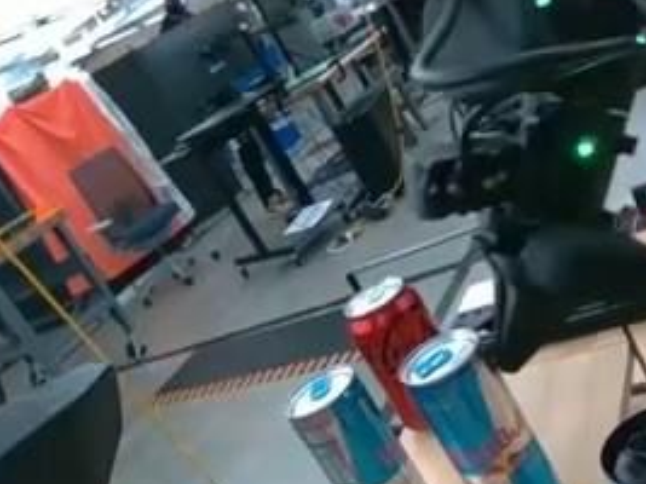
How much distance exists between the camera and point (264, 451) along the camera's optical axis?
2.887 meters

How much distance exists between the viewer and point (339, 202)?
16.241 feet

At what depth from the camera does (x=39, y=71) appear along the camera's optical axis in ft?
18.554

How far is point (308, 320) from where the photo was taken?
3.796 metres

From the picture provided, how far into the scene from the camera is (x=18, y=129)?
532.5 cm

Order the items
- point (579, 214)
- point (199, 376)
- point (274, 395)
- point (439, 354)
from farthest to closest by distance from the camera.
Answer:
point (199, 376) > point (274, 395) > point (439, 354) > point (579, 214)

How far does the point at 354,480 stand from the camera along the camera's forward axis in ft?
1.638

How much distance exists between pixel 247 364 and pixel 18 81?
3.108 meters

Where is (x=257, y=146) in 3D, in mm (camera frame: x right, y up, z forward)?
(-413, 604, 5006)

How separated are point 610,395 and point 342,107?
179.61 inches

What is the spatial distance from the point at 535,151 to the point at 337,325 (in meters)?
3.208

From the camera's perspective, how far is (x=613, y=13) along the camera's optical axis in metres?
0.383

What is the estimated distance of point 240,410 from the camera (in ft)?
10.891

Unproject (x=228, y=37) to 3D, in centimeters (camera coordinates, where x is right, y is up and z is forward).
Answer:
(-53.7, 116.5, 451.1)

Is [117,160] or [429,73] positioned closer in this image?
[429,73]

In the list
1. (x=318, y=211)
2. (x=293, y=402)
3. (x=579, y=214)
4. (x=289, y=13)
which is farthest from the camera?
(x=289, y=13)

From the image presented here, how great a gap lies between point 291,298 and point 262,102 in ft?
3.857

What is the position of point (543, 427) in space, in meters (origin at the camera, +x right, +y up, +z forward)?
(0.166, -0.140, 0.584)

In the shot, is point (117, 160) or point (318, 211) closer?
point (318, 211)

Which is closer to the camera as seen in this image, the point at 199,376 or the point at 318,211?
the point at 199,376

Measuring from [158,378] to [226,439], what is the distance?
1.207m

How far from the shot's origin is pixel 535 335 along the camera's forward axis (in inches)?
17.31

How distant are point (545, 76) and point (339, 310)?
132.40 inches
